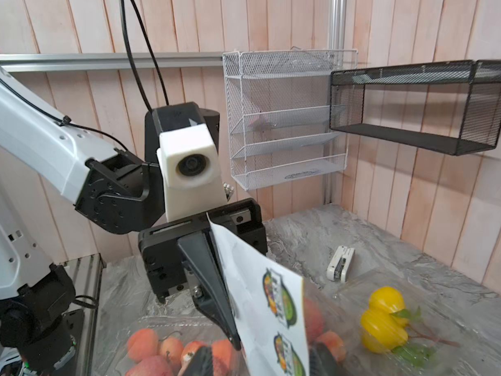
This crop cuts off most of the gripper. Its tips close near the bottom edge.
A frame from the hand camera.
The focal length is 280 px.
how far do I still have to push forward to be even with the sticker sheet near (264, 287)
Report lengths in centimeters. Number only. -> 3.1
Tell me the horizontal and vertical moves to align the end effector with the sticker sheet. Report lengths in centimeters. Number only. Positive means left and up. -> [+0.1, +0.2]
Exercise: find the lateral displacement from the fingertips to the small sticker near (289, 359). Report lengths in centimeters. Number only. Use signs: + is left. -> -1.0
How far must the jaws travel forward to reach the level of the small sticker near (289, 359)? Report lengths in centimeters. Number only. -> 1.2
